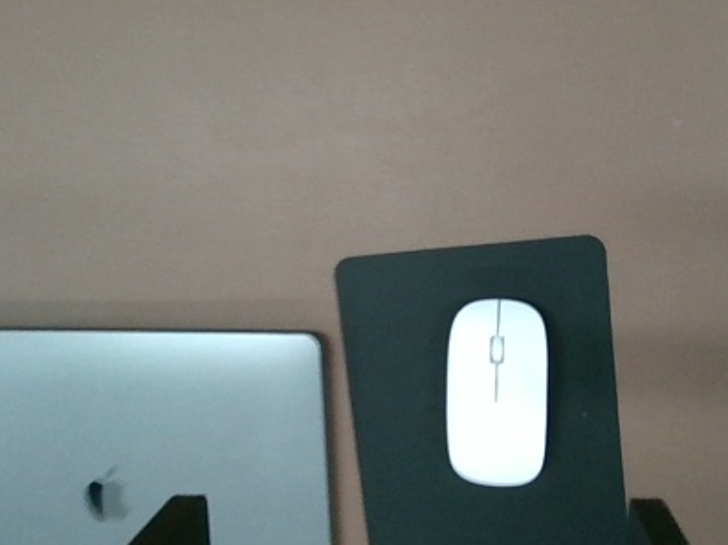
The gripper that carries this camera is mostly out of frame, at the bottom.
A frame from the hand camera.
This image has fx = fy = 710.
- fingertips to the mouse at 497,391: 25 cm
